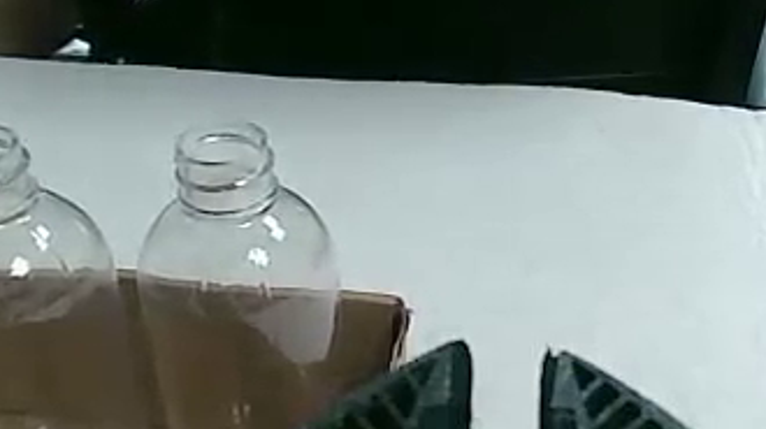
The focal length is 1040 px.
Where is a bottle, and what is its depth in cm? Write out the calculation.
Pixel: (240, 284)
Edges: (147, 322), (338, 281)
Apparent size = √((338 − 147)² + (322 − 281)²) = 195 px
True size ≈ 4.1 cm
Distance from the camera = focal length × true size / apparent size = 1040 × 4.1 / 195 = 21.9 cm
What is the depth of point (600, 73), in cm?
68.8
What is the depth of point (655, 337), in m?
0.345
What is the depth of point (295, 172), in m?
0.418
